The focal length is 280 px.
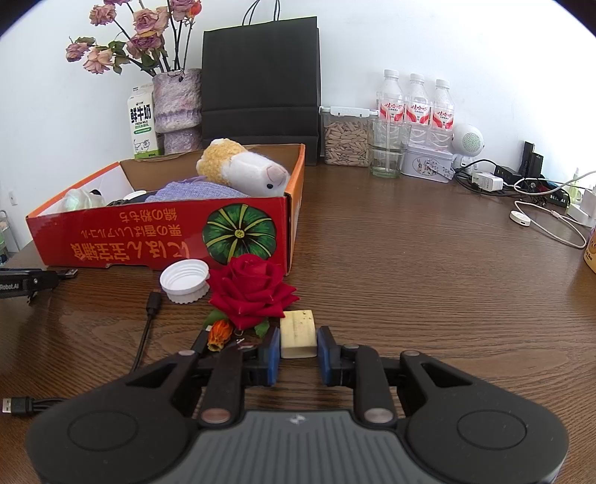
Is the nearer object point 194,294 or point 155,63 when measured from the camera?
point 194,294

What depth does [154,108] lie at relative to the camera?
1.748 ft

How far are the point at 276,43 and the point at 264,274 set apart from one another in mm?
509

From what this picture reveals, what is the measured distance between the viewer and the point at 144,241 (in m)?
0.217

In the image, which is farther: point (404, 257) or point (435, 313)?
point (404, 257)

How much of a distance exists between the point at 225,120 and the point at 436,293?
1.740ft

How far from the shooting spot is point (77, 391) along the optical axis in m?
0.128

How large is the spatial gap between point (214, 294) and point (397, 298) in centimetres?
13.8

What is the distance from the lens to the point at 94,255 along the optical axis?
22.9cm

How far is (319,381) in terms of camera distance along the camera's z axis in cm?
15.2

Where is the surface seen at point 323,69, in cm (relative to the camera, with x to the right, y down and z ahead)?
(5.7, -46.3, 51.9)

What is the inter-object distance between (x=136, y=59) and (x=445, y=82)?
0.724 m

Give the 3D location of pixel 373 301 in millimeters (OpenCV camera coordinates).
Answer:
(57, 25, 207)

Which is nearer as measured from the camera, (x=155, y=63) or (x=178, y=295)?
(x=178, y=295)

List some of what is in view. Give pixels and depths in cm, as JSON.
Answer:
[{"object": "white cap", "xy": [185, 281], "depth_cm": 20.2}, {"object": "plush toy", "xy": [257, 173], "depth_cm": 29.2}, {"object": "small beige block", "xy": [297, 331], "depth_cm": 14.5}]

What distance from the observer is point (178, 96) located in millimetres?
485

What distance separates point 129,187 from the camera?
1.353 feet

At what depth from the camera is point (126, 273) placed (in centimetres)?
23.6
